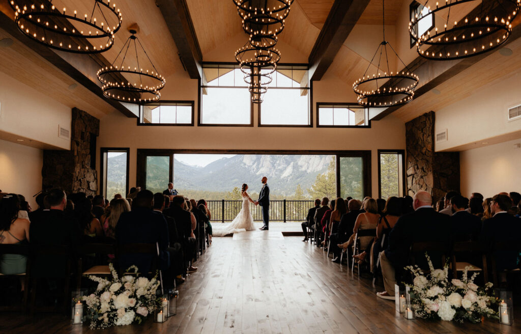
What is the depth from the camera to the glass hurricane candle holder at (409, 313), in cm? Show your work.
Edges: (409, 304), (409, 319)
Actual size parallel to the image plane ≈ 13.9 cm
Size in pixels = 319 − 304 = 15 px
Focal length ≈ 350 px
Distance = focal length × actual size ÷ size in pixels = 350 × 13.9 ÷ 15 = 324.3 cm
